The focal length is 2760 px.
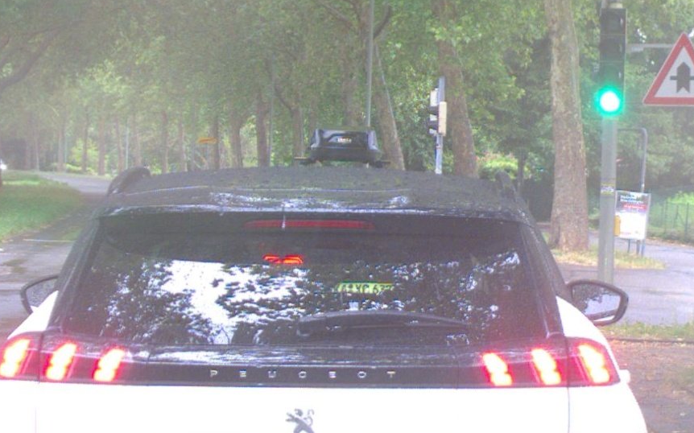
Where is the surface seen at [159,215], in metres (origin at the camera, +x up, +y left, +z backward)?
(0.00, 0.43, -6.41)

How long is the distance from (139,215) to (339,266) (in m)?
0.48

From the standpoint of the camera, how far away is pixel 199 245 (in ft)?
21.1

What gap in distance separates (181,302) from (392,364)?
1.70ft

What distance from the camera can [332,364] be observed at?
6348mm

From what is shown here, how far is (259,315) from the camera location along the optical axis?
21.4 feet

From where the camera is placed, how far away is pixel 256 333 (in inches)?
251

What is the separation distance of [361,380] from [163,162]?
2.23ft

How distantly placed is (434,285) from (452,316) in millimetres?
84

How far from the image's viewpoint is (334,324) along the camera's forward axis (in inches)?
251

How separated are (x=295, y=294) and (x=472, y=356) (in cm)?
43

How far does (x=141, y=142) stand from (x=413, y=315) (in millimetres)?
746

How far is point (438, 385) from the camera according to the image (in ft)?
21.1

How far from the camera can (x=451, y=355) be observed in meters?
6.36

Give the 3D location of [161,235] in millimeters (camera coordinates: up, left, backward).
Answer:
(-44, 440, -6567)

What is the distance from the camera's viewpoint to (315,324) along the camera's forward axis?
6389 millimetres

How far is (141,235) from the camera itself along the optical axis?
260 inches

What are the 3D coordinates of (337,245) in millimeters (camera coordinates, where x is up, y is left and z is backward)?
(-69, 22, -6441)
